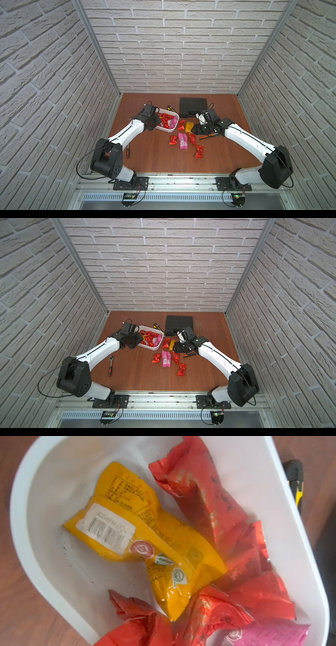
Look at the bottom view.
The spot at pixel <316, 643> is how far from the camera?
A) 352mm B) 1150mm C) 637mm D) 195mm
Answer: D
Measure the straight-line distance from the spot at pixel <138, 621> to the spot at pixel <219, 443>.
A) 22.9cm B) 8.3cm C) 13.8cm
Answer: C
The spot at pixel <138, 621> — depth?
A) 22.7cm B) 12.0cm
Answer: B
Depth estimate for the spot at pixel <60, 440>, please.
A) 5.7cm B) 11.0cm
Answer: B
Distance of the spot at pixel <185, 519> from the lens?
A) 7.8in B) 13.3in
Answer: A
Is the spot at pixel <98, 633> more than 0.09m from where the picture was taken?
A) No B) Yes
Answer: B
